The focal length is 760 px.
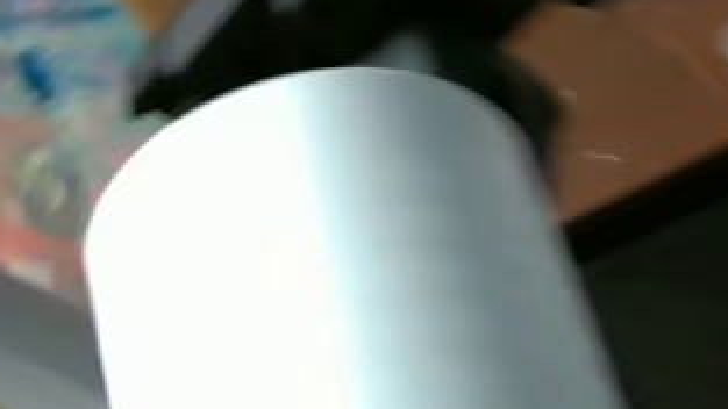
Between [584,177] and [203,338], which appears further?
[584,177]

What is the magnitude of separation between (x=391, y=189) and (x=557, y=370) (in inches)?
1.16

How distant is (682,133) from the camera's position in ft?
2.117

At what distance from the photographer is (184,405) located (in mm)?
85

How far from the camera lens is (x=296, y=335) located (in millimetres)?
83

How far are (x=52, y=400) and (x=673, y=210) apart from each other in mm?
440

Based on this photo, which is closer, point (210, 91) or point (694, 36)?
point (210, 91)

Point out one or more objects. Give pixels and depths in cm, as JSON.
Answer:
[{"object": "bowl", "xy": [352, 379], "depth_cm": 8.0}]

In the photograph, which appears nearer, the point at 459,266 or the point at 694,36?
the point at 459,266

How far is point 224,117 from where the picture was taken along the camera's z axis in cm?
10.0

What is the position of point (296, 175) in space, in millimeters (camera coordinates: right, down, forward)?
(-8, -3, 94)

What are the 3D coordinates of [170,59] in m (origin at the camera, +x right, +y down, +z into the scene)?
(-0.044, -0.033, 0.173)

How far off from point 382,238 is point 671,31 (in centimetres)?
76.5

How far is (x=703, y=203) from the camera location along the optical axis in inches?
21.91

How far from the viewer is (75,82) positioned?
98.1 centimetres

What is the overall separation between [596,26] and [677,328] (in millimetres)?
456

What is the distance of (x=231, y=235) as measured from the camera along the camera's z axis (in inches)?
3.59

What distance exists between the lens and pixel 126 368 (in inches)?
3.68
